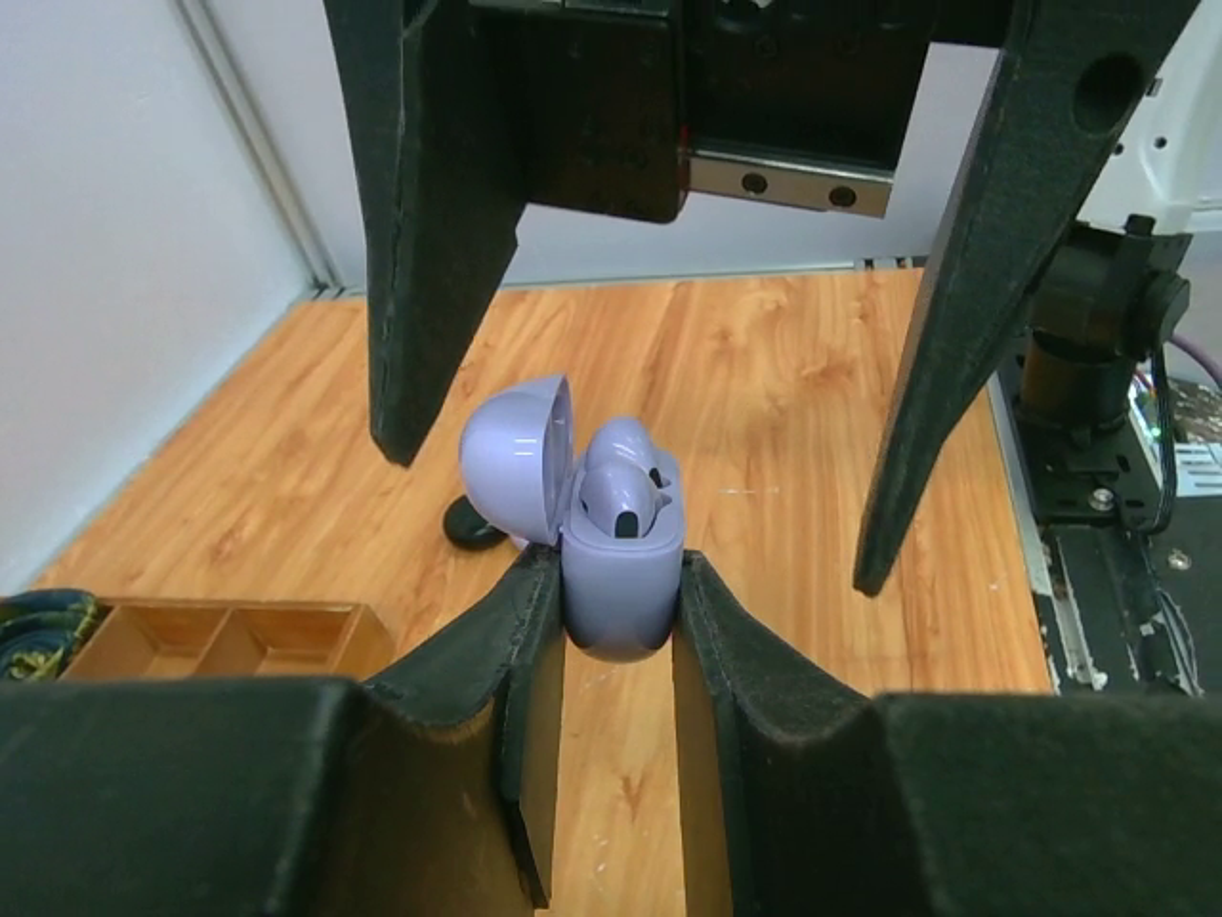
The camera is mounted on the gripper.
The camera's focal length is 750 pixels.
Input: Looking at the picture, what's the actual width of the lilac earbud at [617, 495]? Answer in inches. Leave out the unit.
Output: 0.5
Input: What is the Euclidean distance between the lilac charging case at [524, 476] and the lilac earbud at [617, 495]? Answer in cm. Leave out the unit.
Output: 1.6
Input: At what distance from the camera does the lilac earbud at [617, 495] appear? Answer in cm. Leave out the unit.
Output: 12.1
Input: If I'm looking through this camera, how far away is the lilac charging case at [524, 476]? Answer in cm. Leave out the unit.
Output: 11.7
